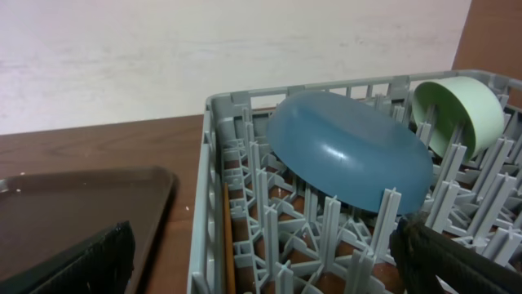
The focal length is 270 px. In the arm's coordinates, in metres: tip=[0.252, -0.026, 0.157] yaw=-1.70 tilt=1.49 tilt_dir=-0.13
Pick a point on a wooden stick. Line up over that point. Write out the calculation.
Wooden stick: at (228, 237)
Going straight down, the gripper lands: below the image
Error right in the image ≈ -0.043 m
Error up in the image ≈ 0.126 m
Image right, in the arm's axes = (cos(yaw), sin(yaw)) = (cos(-1.70), sin(-1.70)) = (-0.129, -0.992)
Image up, in the arm's axes = (-sin(yaw), cos(yaw)) = (0.992, -0.129)
Move = error right · image right + error up · image up = -0.043 · (-0.129, -0.992) + 0.126 · (0.992, -0.129) = (0.131, 0.026) m
New position = tip + move = (0.252, -0.026) + (0.131, 0.026) = (0.383, 0.000) m
Length of the move = √(0.131² + 0.026²) = 0.134 m
Already lined up (within 0.02 m)? 0.134 ≥ 0.02, so no
